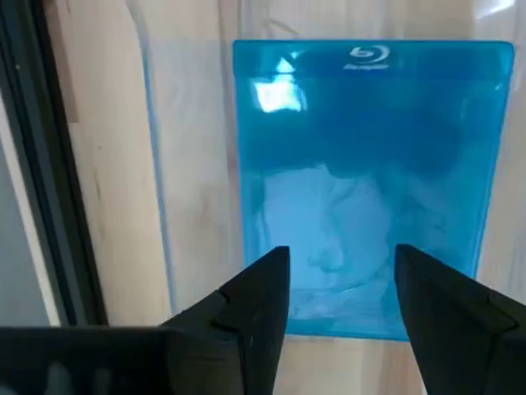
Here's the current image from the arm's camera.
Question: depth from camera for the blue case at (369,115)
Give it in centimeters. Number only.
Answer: 18.3

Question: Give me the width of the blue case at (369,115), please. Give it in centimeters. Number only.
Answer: 14.1

